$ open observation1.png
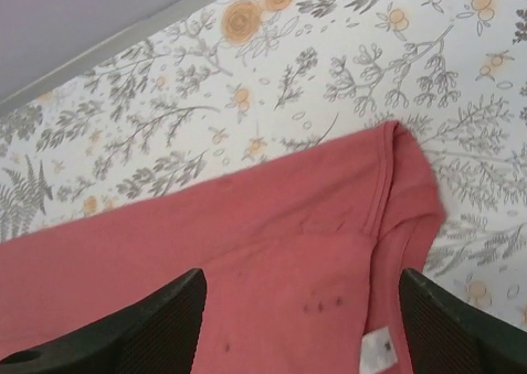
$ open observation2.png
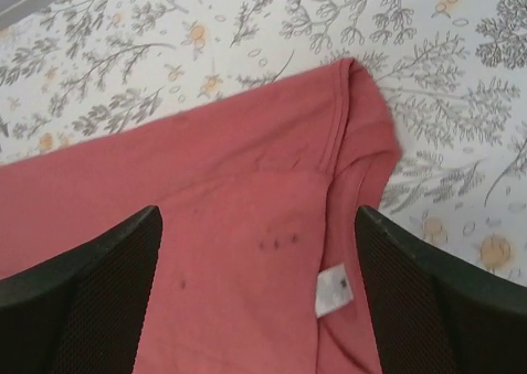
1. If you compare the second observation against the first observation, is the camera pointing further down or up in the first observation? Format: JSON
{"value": "up"}
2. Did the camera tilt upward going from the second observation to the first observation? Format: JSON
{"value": "yes"}
